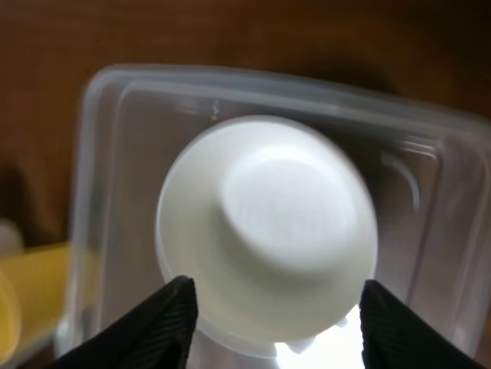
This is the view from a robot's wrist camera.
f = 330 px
The side offset from the fingertips to the container near 150,104 works out to 9.8 centimetres to the left.
